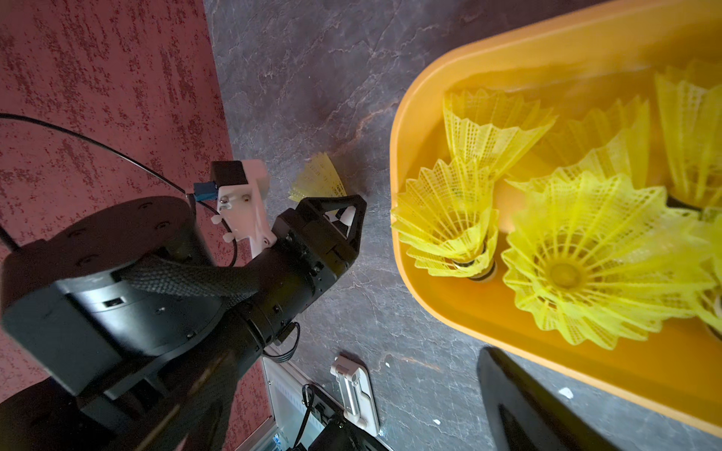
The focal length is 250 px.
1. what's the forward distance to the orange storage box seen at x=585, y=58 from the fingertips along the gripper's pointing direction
9.2 centimeters
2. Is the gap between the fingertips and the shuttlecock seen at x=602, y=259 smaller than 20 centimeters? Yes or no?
Yes
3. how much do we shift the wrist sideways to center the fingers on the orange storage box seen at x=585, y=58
11.9 centimeters to the right
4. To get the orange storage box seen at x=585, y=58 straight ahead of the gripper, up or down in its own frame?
Up
